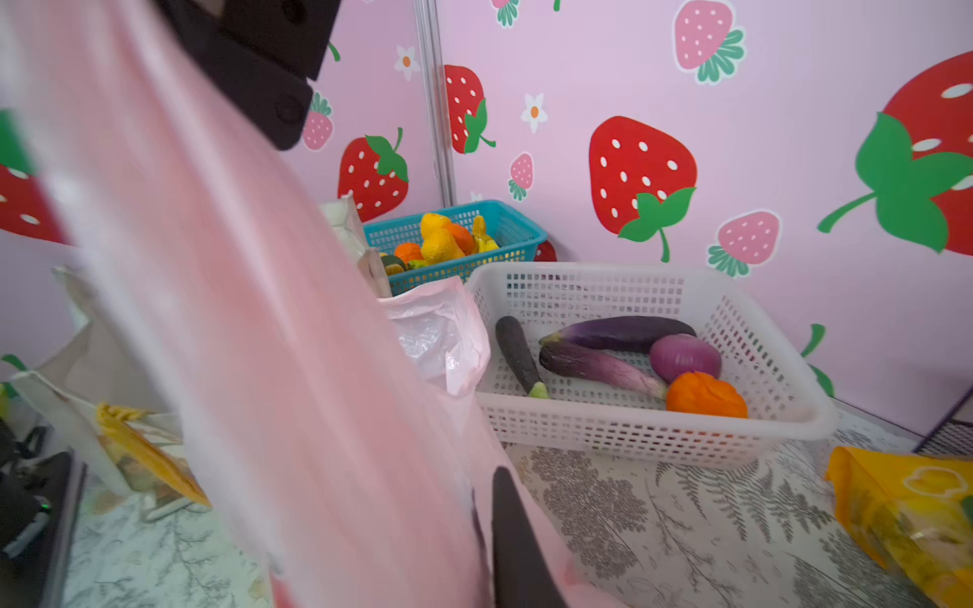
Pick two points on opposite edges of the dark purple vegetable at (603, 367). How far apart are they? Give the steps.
Real size ≈ 14.7 cm
Edge pixels: (540, 353), (661, 381)
Apparent size = sqrt((661 - 540)^2 + (381 - 353)^2) = 124 px
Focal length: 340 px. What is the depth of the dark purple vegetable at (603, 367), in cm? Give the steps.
Depth = focal length * real size / apparent size = 340 * 14.7 / 124 = 40.3 cm
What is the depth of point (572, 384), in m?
0.446
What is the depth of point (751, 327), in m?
0.376
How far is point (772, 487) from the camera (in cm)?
32.9
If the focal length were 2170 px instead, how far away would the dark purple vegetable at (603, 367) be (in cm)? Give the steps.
Depth = focal length * real size / apparent size = 2170 * 14.7 / 124 = 257.2 cm
